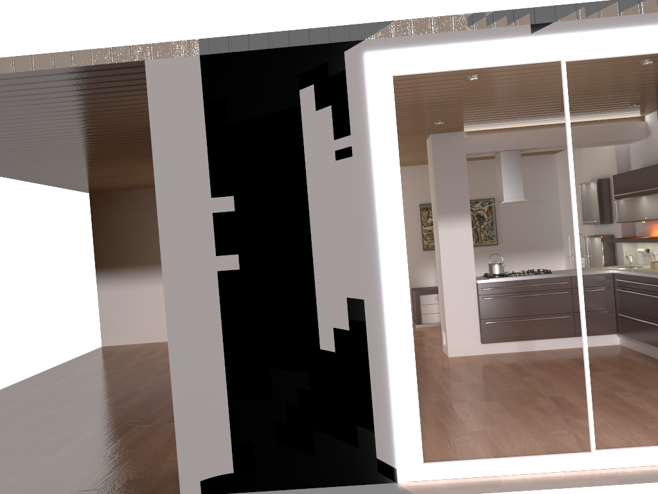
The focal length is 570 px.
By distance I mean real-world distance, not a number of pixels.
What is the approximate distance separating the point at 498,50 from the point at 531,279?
394 cm

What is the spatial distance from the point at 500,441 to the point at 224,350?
2.06 m

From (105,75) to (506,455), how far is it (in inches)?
143

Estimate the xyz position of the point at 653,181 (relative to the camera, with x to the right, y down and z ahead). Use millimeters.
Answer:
(3499, -710, 6139)

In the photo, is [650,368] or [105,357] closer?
[650,368]

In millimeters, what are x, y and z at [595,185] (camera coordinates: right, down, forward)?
(3546, -817, 7586)

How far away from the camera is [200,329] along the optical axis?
3.51 meters

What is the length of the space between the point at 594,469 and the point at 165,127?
3331 millimetres

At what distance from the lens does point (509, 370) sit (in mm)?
6021

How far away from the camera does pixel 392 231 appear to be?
3483 millimetres

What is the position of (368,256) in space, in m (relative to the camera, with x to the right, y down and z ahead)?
(0.24, 0.06, 3.47)

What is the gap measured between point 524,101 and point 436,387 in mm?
2896

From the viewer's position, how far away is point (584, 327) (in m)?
3.46

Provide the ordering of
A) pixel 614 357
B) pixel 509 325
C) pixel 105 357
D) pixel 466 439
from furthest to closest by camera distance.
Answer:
pixel 105 357
pixel 509 325
pixel 614 357
pixel 466 439

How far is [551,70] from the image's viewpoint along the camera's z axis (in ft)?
14.7

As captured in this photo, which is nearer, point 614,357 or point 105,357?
point 614,357

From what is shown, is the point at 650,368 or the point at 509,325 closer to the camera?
the point at 650,368

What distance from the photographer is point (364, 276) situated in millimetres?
3470

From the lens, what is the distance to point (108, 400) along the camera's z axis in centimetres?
611

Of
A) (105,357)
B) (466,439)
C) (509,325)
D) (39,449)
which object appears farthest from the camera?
(105,357)

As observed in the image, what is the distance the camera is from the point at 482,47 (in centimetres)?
344

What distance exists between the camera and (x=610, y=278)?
6736 mm

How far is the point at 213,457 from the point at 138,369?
15.0 feet
